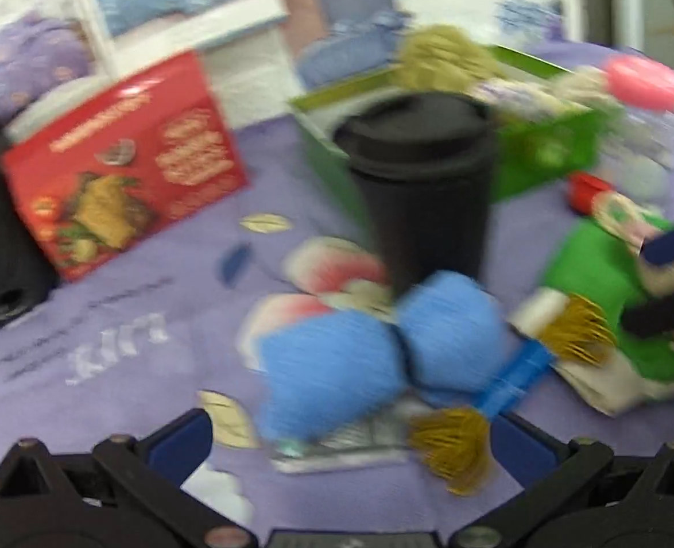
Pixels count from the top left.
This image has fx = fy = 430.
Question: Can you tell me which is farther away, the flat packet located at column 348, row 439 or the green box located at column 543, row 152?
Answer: green box

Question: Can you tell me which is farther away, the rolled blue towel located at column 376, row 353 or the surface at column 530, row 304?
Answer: surface at column 530, row 304

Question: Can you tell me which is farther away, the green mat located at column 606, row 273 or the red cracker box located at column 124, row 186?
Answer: red cracker box

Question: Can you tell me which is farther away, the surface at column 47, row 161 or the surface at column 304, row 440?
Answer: surface at column 47, row 161

